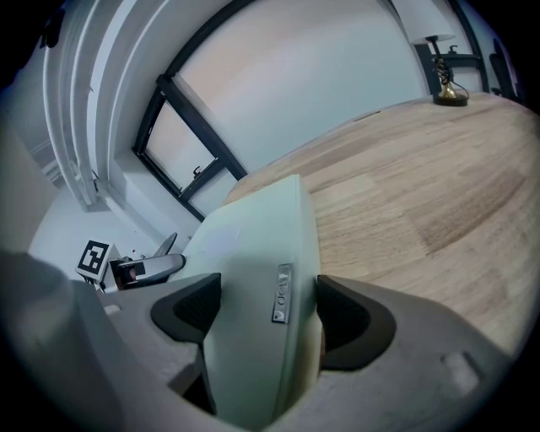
Which is further off, the spot at pixel 247,135 or the folder at 253,245? the spot at pixel 247,135
Can you estimate how far the folder at 253,245 is from the spot at pixel 213,318? [cm] roughly 6.5 centimetres
depth check: the spot at pixel 339,164 beyond the spot at pixel 298,171? no
